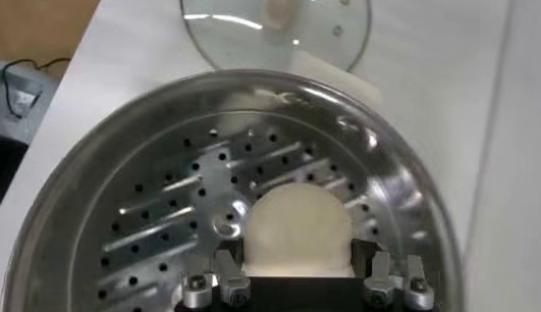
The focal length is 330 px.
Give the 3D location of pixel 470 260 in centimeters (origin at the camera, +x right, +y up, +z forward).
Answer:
(28.6, -15.0, 46.1)

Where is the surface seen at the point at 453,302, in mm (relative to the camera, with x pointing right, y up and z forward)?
(128, -102, 224)

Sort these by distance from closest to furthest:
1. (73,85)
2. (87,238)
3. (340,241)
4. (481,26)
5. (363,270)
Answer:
(363,270)
(340,241)
(87,238)
(73,85)
(481,26)

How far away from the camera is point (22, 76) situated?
965 mm

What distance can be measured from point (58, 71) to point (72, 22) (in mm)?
191

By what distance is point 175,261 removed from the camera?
10.82 inches

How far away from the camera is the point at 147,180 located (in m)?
0.283

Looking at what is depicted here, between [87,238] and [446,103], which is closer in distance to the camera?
[87,238]

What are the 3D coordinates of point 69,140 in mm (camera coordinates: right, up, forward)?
(-252, 19, 425)

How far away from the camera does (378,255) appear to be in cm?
17.8

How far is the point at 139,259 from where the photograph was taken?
0.890 ft

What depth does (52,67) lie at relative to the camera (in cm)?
118.8

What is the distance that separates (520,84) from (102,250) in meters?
0.626

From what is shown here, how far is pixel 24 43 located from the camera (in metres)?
1.192

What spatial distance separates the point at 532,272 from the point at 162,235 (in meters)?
0.524

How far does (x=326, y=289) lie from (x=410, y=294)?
36mm

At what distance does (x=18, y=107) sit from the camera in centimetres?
94.6

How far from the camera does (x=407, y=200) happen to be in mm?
254

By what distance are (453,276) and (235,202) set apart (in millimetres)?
177

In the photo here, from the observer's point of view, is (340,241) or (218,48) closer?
(340,241)

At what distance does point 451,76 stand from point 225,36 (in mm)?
356

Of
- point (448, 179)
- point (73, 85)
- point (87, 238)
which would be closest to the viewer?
point (87, 238)
